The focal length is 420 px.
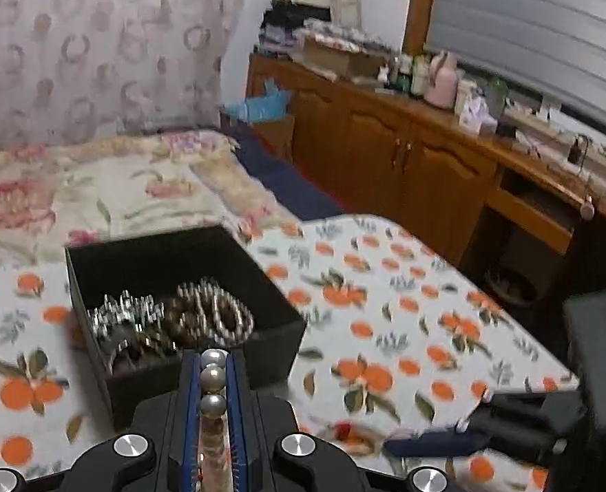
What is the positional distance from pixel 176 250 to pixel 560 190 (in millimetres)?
1241

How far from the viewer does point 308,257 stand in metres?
0.44

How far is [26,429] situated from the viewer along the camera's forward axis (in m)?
0.20

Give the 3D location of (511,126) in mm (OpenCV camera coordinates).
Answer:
(911, -497, 1608)

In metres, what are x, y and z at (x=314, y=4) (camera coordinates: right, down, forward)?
(0.125, -1.361, 2.132)

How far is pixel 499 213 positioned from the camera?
1458 millimetres

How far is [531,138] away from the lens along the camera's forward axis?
61.36 inches

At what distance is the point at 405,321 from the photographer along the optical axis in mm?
387

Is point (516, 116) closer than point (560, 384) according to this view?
No

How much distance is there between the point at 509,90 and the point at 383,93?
23.55 inches

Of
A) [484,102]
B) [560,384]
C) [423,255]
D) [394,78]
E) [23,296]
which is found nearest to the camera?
[23,296]

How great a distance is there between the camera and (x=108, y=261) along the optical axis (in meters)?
0.29

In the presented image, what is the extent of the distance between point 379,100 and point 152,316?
61.72 inches

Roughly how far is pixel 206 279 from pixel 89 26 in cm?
189.1

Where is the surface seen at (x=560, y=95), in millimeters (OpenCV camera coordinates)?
(1123, -617, 1469)

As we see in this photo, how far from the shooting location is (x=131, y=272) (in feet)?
1.02

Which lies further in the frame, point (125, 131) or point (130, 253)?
point (125, 131)

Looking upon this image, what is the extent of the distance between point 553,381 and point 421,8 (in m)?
2.01

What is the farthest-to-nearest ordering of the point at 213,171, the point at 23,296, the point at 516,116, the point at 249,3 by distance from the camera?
1. the point at 249,3
2. the point at 516,116
3. the point at 213,171
4. the point at 23,296

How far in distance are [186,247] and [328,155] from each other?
1669mm

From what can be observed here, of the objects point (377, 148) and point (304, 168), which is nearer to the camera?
point (377, 148)

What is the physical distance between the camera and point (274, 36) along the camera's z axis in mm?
2144

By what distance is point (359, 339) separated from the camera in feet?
1.15
